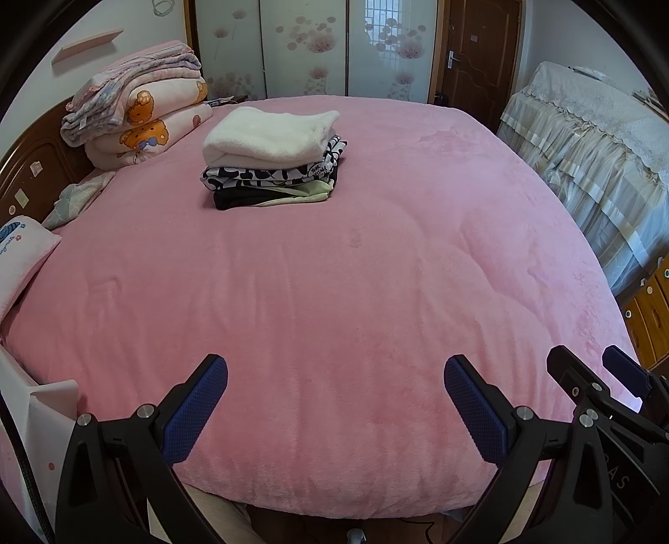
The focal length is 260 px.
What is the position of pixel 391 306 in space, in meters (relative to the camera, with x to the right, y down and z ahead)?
(0.075, 0.029, 0.326)

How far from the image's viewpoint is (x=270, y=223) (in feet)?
1.447

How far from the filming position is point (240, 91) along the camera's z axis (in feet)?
5.440

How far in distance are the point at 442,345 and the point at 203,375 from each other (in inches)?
10.82

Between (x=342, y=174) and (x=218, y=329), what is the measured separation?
43.5 centimetres

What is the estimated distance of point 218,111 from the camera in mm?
1143

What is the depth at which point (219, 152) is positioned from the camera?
1.381 feet

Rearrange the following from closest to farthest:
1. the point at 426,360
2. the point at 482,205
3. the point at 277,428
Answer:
the point at 277,428 → the point at 426,360 → the point at 482,205

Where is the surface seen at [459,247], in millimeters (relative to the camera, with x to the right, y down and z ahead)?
(217, -61, 400)

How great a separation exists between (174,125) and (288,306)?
1097mm

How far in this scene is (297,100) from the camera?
3.741 feet

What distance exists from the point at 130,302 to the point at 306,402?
335mm

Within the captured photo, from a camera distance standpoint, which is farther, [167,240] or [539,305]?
[167,240]

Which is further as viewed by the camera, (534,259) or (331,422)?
(534,259)

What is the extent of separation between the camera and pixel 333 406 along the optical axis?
0.817 feet

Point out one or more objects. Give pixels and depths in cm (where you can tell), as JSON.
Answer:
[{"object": "pillow", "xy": [21, 255]}, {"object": "pink bed cover", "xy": [334, 293], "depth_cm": 34.1}]

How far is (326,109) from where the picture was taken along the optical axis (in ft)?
3.233

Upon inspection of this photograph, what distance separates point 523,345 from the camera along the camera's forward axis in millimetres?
280
